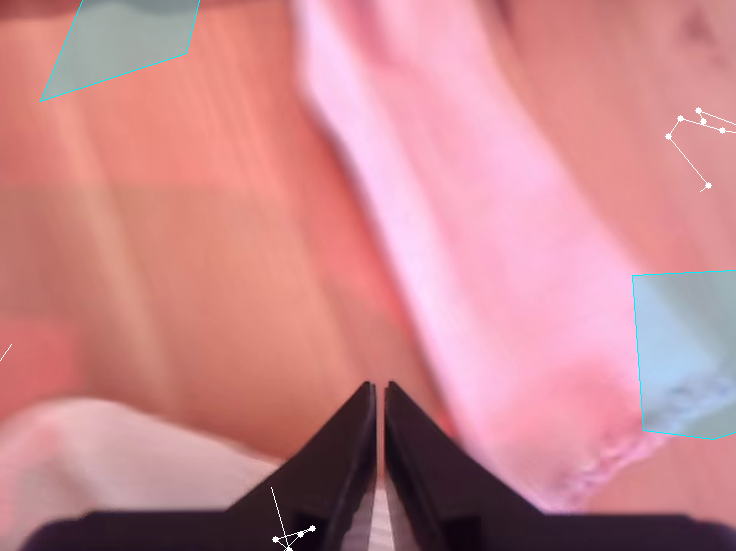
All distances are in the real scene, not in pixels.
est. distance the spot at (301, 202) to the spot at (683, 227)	135 millimetres
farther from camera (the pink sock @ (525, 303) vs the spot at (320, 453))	The pink sock @ (525, 303)
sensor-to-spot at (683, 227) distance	197 millimetres
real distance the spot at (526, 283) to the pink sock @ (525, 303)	6 millimetres
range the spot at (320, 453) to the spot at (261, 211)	86 millimetres
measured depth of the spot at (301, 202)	165 millimetres
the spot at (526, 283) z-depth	175 millimetres
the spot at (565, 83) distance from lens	196 millimetres
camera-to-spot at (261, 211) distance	161 millimetres
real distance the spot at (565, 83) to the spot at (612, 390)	105 millimetres
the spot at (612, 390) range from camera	177 millimetres
